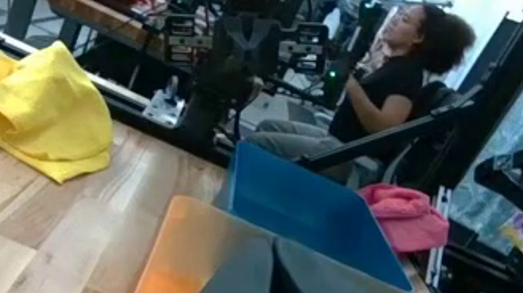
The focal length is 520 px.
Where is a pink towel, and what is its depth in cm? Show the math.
Position in the image: (413, 225)
Opposite edges: (390, 185), (427, 249)
Size in pixels = √((427 − 390)² + (249 − 185)²) = 74 px
Real size ≈ 10.0 cm
Distance from the camera = focal length × real size / size in pixels = 520 × 10.0 / 74 = 70.3 cm
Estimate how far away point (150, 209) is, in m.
0.54
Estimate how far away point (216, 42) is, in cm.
57.7
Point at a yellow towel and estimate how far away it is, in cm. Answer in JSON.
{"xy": [27, 99], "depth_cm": 53.6}
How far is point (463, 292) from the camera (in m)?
0.82
